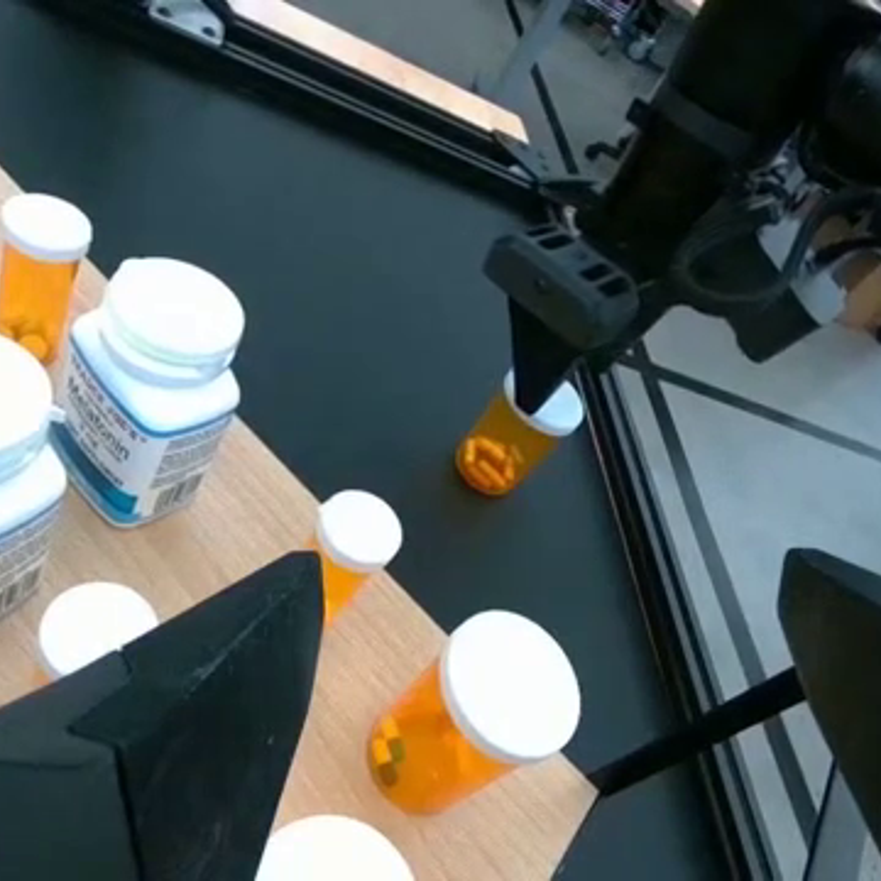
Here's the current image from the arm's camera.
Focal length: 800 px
Input: Suppose the picture is drawn on a screen starting at its bottom row. Which shows up first, the white bottle seen at x=145, y=392 or the wide white cap seen at x=96, y=615?
[A] the white bottle [B] the wide white cap
Output: B
Input: Is the wide white cap seen at x=96, y=615 lost if only the right half of the frame is kept?
[A] no [B] yes
Output: B
